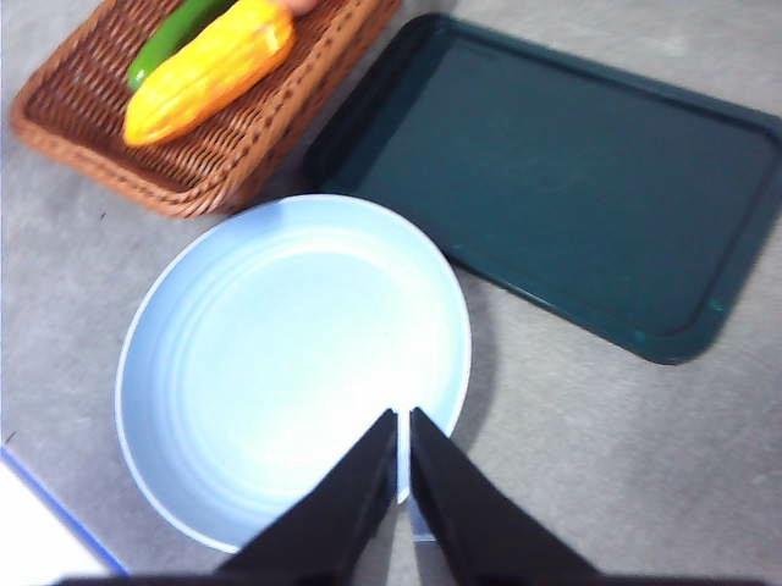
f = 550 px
Is the plate located at (292, 365) at a distance of less than 0.4 metres from the tips of the gripper fingers?
Yes.

Estimate the gripper-frame move that brings the fingertips to the corn located at (207, 66). No need to be exact.
Left 0.13 metres, up 0.08 metres, forward 0.29 metres.

How far in front of the tool tip does the dark flat tray located at (561, 184) sit along the gripper's pointing direction, ignoring sideways offset? No need to be exact.
0.23 metres.

For alignment with the dark flat tray located at (561, 184), is a rightward move of the end effector required?
Yes.

